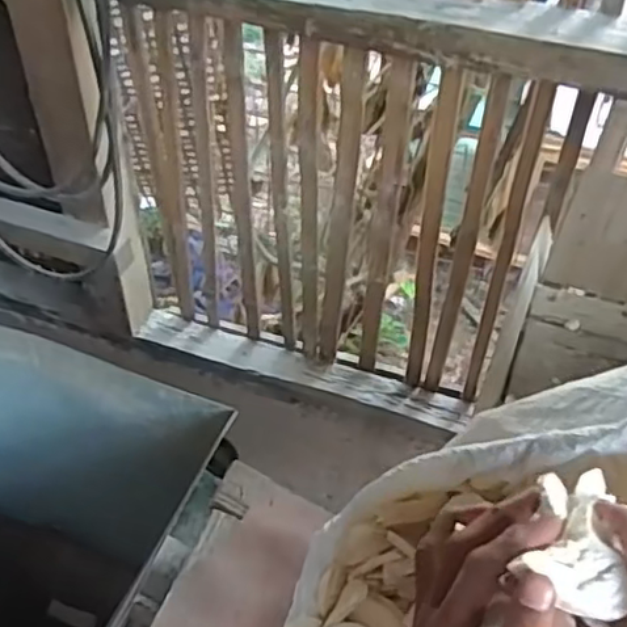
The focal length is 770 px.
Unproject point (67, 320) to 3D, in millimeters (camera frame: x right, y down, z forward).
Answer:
(-468, 24, 1448)

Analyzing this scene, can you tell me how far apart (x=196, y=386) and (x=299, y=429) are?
208mm

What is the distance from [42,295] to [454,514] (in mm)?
1192

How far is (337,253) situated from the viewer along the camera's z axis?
1272mm

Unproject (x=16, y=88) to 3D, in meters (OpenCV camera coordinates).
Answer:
(-0.478, -0.346, 1.283)

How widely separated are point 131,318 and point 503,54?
2.595 feet

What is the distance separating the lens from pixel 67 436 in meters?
0.510

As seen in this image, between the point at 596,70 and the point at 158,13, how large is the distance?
0.577 meters

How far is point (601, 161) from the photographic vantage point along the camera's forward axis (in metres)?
0.922

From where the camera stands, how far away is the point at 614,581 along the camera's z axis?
0.383 meters

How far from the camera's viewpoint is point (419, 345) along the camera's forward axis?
1.335 meters

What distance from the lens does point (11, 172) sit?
121.0 centimetres

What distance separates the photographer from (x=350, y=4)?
0.934 m

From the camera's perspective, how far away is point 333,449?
1.398 meters

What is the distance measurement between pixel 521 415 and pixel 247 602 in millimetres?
260

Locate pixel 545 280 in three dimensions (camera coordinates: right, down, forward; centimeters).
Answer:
(29.7, -3.3, 102.1)

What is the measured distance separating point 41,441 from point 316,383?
0.854 metres

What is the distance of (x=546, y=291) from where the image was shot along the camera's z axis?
1010mm
